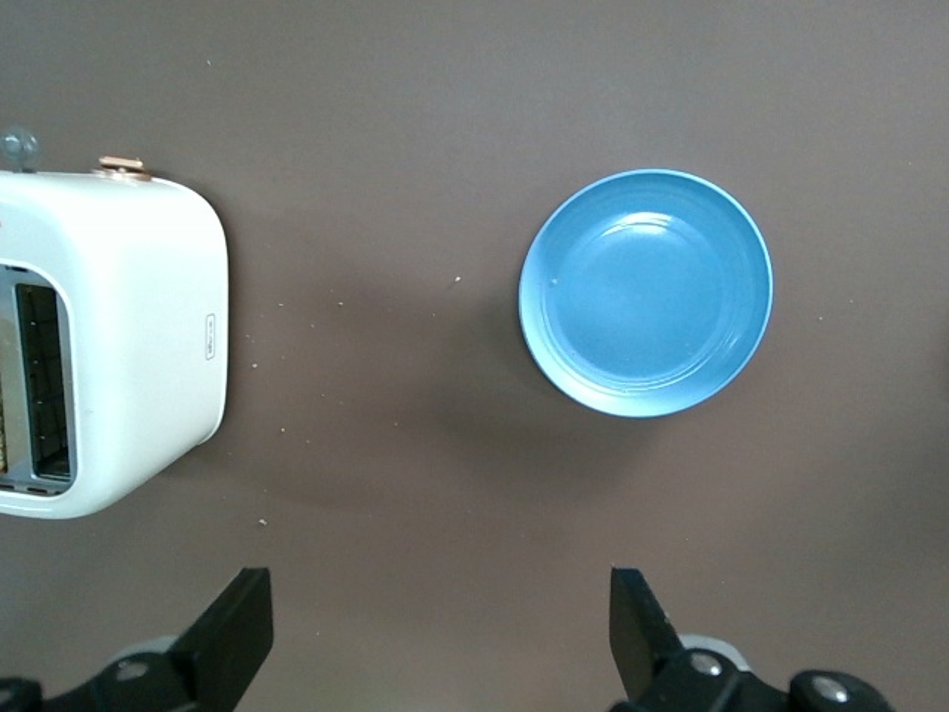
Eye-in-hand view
1. will need to grip the blue plate at pixel (647, 288), how wide is it
The physical width of the blue plate at pixel (647, 288) comes out to 197 mm.
2. Between the white toaster at pixel (113, 252) and the blue plate at pixel (647, 288), how far is it?
The direct distance between the blue plate at pixel (647, 288) and the white toaster at pixel (113, 252) works out to 382 mm.
3. Which sits in front relative to the camera, the blue plate at pixel (647, 288) or the white toaster at pixel (113, 252)?
Of the blue plate at pixel (647, 288) and the white toaster at pixel (113, 252), the lower depth value goes to the white toaster.
